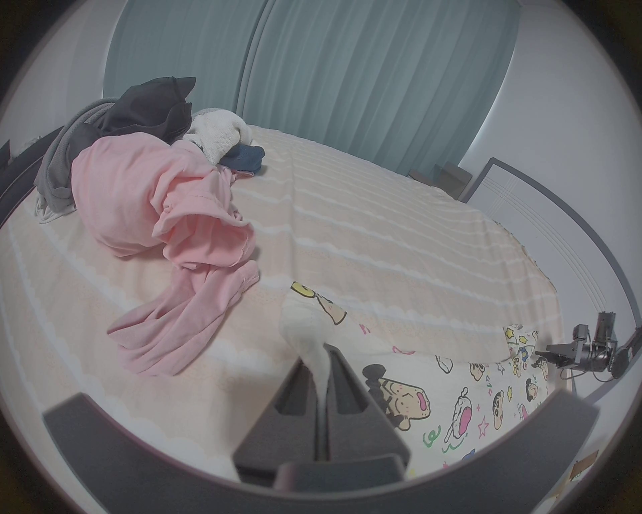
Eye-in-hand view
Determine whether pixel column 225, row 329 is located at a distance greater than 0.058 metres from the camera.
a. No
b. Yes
b.

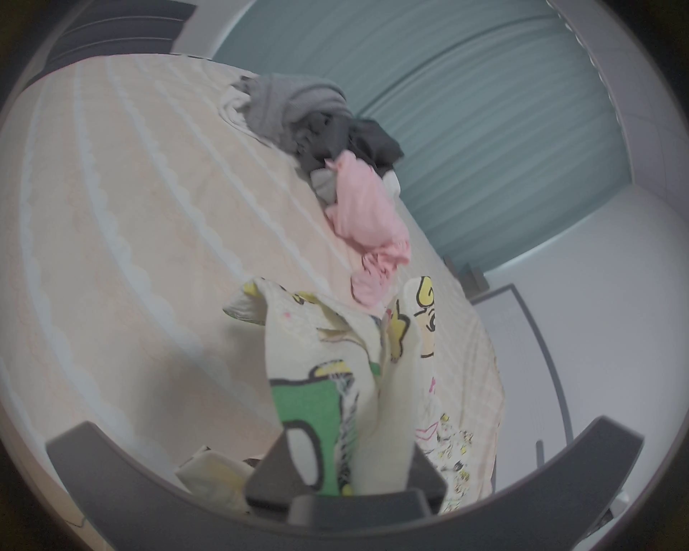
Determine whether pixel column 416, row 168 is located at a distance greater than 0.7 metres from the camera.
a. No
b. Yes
b.

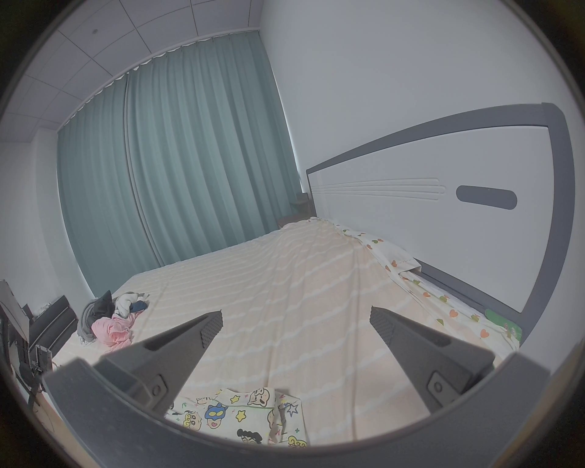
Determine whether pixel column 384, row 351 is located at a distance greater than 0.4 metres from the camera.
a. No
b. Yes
a.

